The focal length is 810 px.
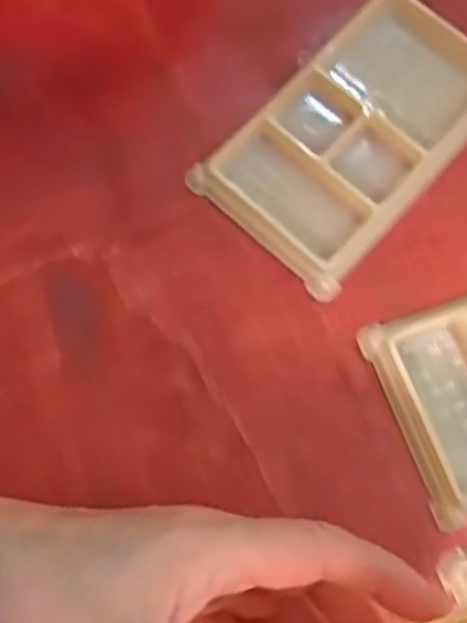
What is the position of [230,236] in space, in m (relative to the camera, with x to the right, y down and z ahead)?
(-0.001, -0.033, 0.345)

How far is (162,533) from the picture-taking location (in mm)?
238

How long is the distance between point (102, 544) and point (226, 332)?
120mm

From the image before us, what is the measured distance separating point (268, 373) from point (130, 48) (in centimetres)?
16.3

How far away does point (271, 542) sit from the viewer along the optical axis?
0.798 ft

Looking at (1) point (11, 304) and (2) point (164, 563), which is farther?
(1) point (11, 304)

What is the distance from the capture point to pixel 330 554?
0.808 feet

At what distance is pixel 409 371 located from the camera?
1.086 feet

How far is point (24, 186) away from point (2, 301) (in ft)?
0.173

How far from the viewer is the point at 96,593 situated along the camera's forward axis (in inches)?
8.93

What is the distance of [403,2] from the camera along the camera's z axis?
0.354 meters

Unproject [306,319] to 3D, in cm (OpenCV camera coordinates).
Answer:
(3.0, 0.3, 33.7)

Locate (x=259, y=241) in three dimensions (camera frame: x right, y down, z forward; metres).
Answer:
(0.011, -0.030, 0.343)

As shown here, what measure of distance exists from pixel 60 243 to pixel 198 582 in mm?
165

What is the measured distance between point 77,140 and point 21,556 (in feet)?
0.636

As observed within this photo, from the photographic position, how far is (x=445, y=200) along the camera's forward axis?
1.147 feet

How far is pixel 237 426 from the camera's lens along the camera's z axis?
0.327 metres

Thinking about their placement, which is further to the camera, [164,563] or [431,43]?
[431,43]

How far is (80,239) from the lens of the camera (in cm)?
34.7

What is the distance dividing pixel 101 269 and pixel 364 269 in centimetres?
11.1
